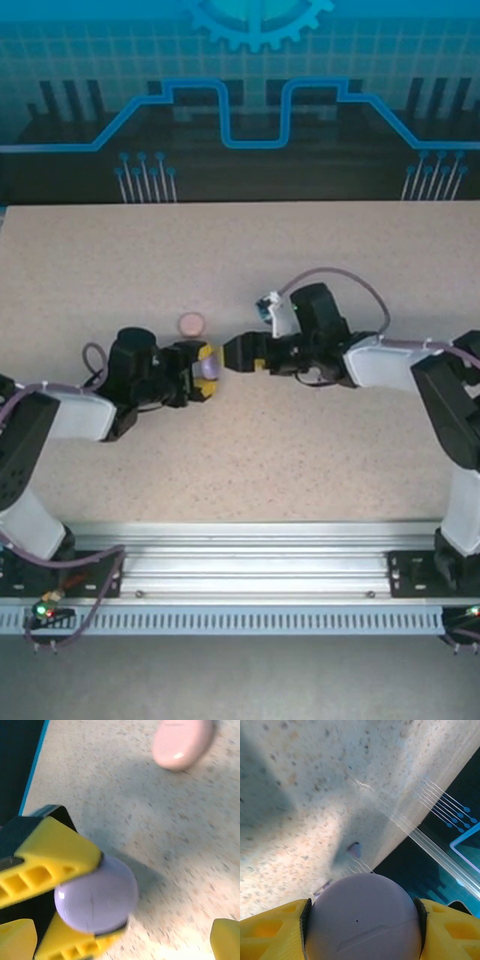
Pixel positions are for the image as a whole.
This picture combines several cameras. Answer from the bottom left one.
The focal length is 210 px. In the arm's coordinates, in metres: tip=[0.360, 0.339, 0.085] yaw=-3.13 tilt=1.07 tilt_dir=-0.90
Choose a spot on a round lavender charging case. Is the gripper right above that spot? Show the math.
Round lavender charging case: at (97, 900)
Going straight down, the gripper lands at: (204, 925)
Offset right in the picture ≈ -0.022 m
Offset up in the picture ≈ 0.013 m
Picture right, in the arm's axes = (cos(yaw), sin(yaw)) = (cos(-3.13), sin(-3.13)) = (-1.000, -0.012)
Picture up, in the arm's axes = (-sin(yaw), cos(yaw)) = (0.012, -1.000)
Move = offset right × picture right + offset up × picture up = -0.022 × (-1.000, -0.012) + 0.013 × (0.012, -1.000) = (0.022, -0.013) m
New position = tip + move = (0.360, 0.339) + (0.022, -0.013) = (0.382, 0.326) m
Length of the move = √(0.022² + (-0.013)²) = 0.026 m
Lined up (within 0.02 m)? 0.026 ≥ 0.02, so no
